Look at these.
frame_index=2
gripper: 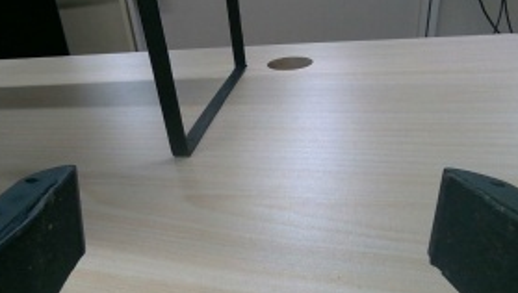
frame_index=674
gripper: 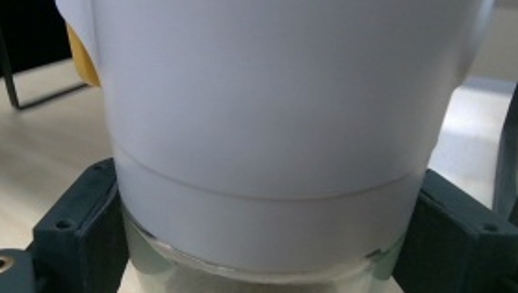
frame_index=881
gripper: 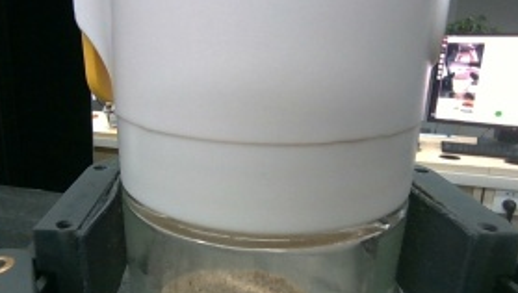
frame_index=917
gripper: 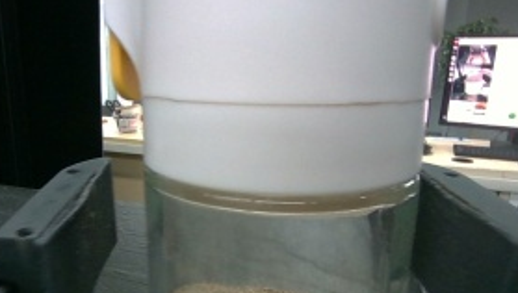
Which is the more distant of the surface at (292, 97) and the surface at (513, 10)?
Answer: the surface at (513, 10)
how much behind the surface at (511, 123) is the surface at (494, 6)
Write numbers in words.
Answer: nine feet
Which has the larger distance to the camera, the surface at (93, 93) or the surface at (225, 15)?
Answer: the surface at (93, 93)
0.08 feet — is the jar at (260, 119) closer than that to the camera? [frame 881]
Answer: no
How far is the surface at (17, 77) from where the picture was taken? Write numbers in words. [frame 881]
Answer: four feet
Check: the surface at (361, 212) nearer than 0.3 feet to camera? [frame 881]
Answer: yes
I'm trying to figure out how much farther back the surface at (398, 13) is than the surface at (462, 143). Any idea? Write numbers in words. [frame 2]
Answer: three feet
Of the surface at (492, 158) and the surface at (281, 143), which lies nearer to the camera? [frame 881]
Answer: the surface at (281, 143)
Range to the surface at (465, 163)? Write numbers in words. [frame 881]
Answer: five feet
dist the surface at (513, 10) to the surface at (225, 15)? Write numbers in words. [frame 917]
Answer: eighteen feet
